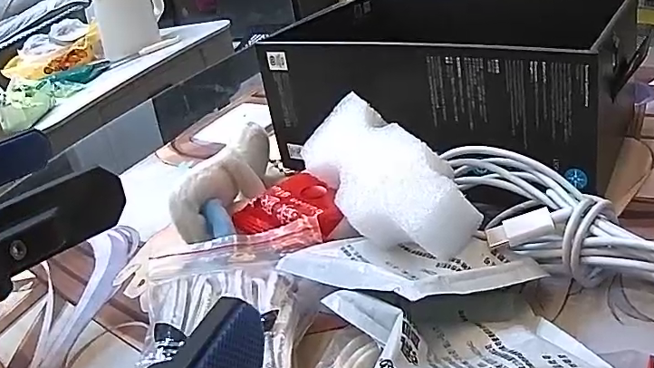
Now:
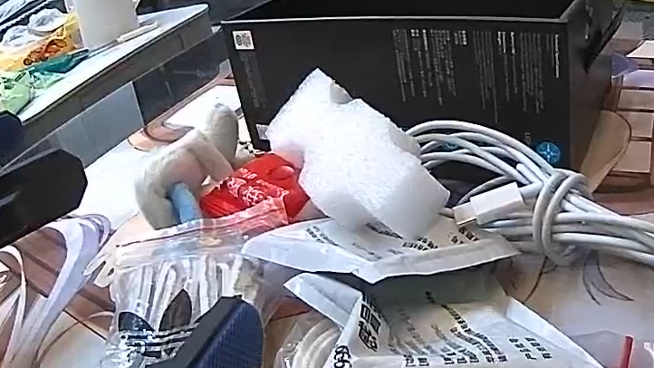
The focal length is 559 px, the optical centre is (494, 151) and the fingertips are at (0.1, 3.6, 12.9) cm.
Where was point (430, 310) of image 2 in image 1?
[464, 327]
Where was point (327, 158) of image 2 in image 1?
[363, 179]
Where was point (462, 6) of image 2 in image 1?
[493, 35]
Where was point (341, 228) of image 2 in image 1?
[374, 247]
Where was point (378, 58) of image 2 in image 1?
[411, 83]
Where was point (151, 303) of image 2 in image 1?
[187, 315]
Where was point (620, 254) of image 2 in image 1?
[645, 277]
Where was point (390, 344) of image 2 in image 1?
[429, 360]
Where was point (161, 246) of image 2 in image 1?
[194, 259]
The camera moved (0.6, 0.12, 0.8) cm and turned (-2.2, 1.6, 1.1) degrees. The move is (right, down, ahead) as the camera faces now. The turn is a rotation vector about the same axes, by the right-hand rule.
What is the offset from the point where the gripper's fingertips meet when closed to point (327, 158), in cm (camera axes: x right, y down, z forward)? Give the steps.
In image 1: (363, 179)
Lens distortion: too large to triangulate
Estimated depth ≈ 18.9 cm
Right of the camera ≈ -5.8 cm
Down from the camera ≈ 0.2 cm
Offset = (right, down, depth) − fingertips = (-5.8, 0.2, 18.9) − (0.1, 3.6, 12.9) = (-5.9, -3.4, 6.0) cm
Between the fingers? no
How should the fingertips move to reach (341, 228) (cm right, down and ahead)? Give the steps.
In image 1: (374, 247)
Lens distortion: too large to triangulate
Estimated depth ≈ 18.3 cm
Right of the camera ≈ -5.2 cm
Down from the camera ≈ 2.6 cm
Offset = (right, down, depth) − fingertips = (-5.2, 2.6, 18.3) − (0.1, 3.6, 12.9) = (-5.3, -1.0, 5.4) cm
Between the fingers? no
